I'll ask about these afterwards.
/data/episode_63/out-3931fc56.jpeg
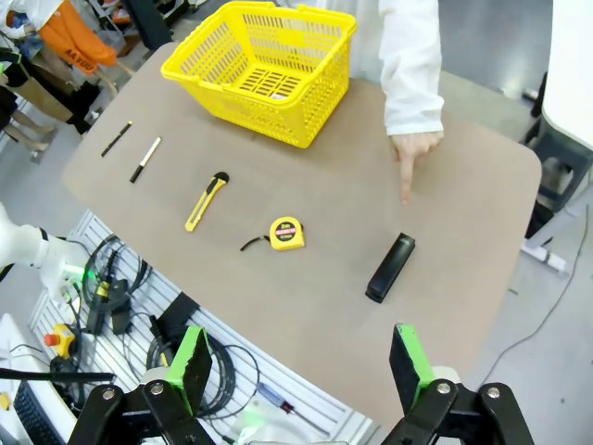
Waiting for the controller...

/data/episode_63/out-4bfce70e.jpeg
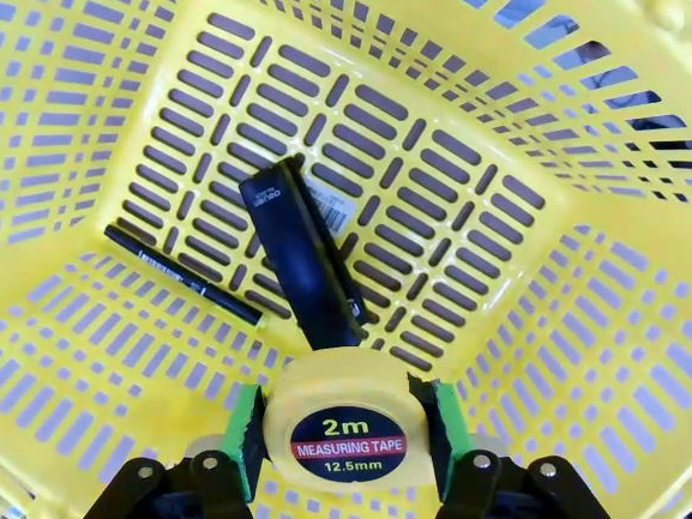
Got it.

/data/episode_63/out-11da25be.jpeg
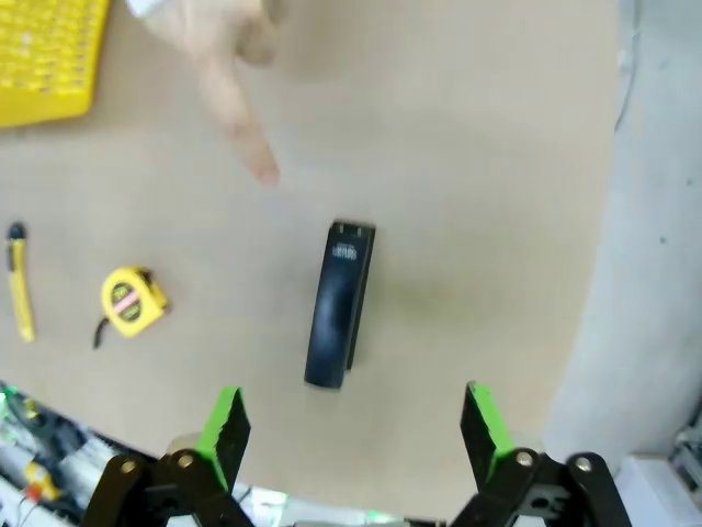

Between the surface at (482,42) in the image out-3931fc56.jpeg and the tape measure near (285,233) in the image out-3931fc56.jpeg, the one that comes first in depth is the tape measure near (285,233) in the image out-3931fc56.jpeg.
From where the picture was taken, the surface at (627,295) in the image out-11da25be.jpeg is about 116.4 cm away.
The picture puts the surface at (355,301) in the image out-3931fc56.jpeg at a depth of 55.3 cm.
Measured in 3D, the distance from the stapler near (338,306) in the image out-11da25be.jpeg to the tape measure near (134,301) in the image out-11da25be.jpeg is 19.1 cm.
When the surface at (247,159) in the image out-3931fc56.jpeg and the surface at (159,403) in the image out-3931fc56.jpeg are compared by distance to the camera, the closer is the surface at (159,403) in the image out-3931fc56.jpeg.
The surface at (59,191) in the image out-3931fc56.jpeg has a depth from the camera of 217.3 cm.
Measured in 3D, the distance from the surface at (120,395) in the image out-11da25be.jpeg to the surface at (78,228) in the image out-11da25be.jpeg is 18.6 cm.
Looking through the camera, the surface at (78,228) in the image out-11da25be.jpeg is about 33.6 cm away.
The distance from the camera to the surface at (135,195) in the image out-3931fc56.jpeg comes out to 75.9 cm.
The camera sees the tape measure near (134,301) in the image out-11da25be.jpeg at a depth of 31.9 cm.
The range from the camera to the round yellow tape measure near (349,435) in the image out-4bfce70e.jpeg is 12.3 cm.
